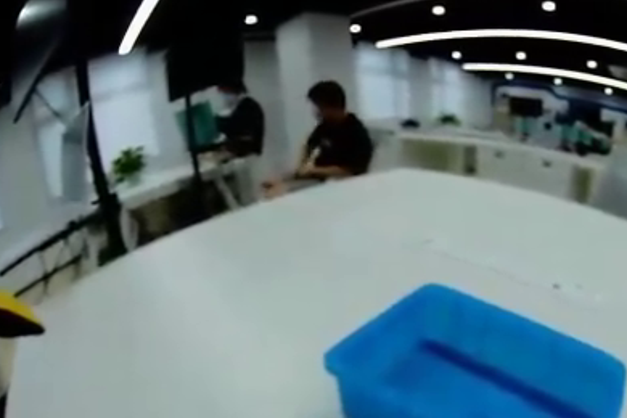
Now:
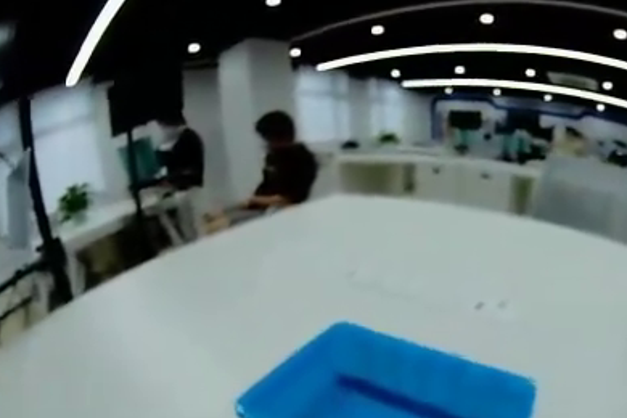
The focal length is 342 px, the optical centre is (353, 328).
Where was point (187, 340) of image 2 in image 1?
[255, 295]
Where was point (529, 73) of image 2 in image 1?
[591, 64]
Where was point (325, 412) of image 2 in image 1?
[411, 376]
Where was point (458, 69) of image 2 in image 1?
[520, 55]
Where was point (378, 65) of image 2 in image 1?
[439, 45]
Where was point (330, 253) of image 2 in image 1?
[402, 222]
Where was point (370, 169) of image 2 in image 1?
[431, 149]
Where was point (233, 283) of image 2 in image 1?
[303, 244]
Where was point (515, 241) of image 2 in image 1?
[584, 229]
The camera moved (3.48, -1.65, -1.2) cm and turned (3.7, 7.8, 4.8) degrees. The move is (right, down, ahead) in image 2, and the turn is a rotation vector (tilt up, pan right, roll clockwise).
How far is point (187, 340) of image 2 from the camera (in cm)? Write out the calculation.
Match in image 1: (255, 295)
Lens distortion: too large to triangulate
Depth ≈ 38.3 cm
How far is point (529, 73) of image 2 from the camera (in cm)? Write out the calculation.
Match in image 1: (591, 64)
Lens distortion: too large to triangulate
Depth ≈ 354.3 cm
